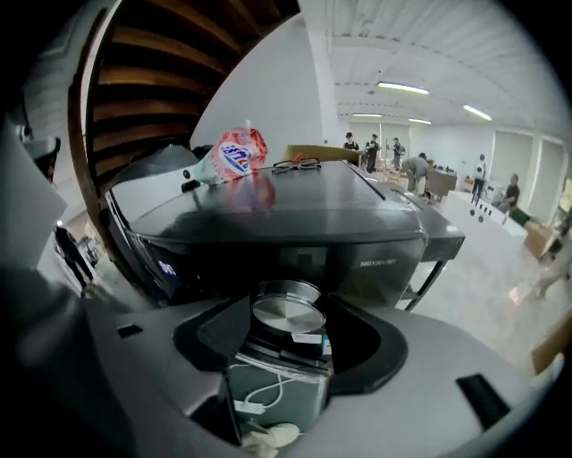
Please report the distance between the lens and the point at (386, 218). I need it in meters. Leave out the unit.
0.086
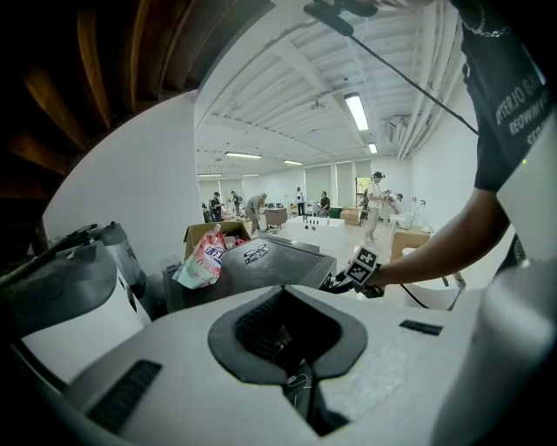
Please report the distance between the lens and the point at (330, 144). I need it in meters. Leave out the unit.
3.702
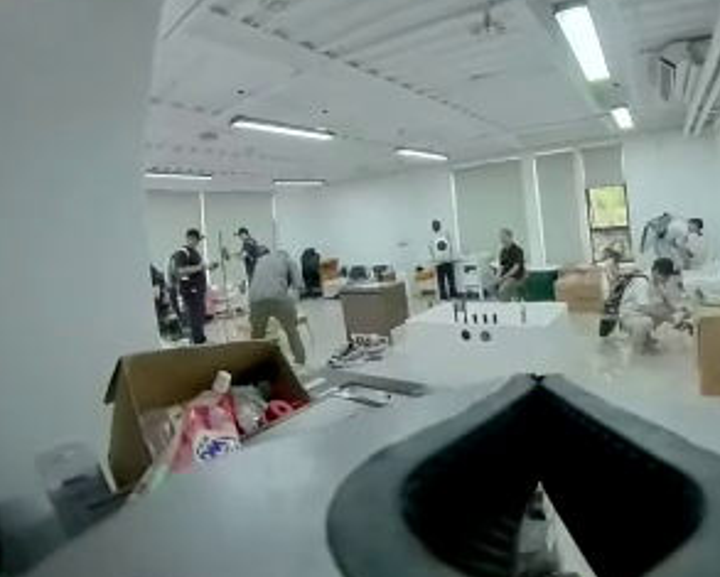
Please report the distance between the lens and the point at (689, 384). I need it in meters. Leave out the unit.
2.212
